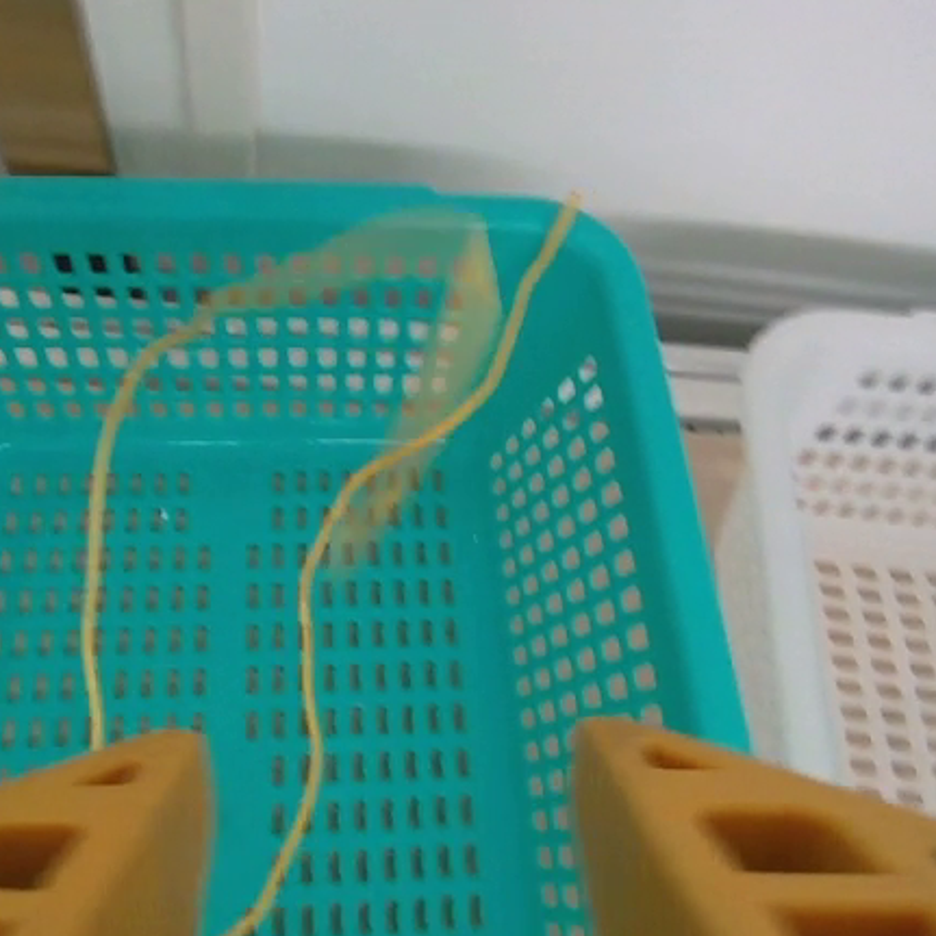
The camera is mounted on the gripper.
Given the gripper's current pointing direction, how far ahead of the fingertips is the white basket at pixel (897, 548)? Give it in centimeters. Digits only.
22.2

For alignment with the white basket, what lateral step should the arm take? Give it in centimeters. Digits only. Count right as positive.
21.0

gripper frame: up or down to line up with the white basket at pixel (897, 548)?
down

